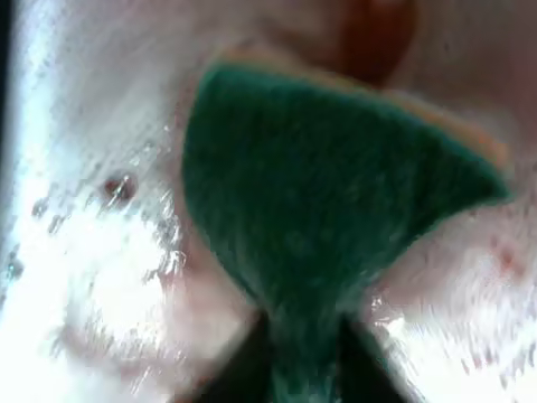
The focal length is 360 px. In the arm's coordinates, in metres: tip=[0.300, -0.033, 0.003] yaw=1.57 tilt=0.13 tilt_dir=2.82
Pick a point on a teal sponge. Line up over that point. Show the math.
Teal sponge: pixel (326, 175)
Where the gripper would land: (299, 330)
Gap right in the picture ≈ 0.006 m
Gap up in the picture ≈ 0.042 m
Picture right, in the arm's axes = (cos(yaw), sin(yaw)) = (cos(1.57), sin(1.57)) = (0.001, 1.000)
Picture up, in the arm's axes = (-sin(yaw), cos(yaw)) = (-1.000, 0.001)
Move = gap right × picture right + gap up × picture up = 0.006 × (0.001, 1.000) + 0.042 × (-1.000, 0.001) = (-0.042, 0.006) m
Goal = tip + move = (0.300, -0.033) + (-0.042, 0.006) = (0.258, -0.027) m
Distance to move = √((-0.042)² + 0.006²) = 0.042 m
Lined up already (within 0.02 m)? 0.042 ≥ 0.02, so no
